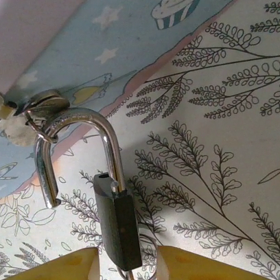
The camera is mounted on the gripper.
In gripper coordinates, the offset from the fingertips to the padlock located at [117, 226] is 0.4 centimeters left, 1.1 centimeters up and 0.4 centimeters forward.
